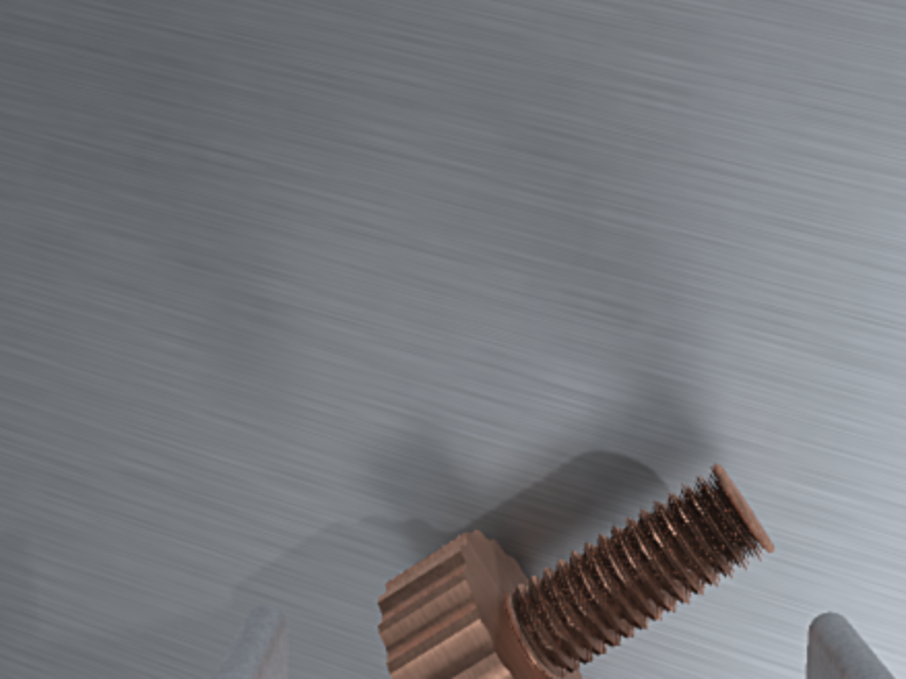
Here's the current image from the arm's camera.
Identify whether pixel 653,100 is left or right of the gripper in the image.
Right
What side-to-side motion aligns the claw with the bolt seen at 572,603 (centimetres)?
Right: 0.7 cm
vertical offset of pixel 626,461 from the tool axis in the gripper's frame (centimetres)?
Up: 1.7 cm
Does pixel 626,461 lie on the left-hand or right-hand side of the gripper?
Right
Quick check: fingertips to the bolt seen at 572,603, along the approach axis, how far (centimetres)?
Approximately 3.1 cm
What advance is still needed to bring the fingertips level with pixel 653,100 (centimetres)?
Approximately 7.0 cm
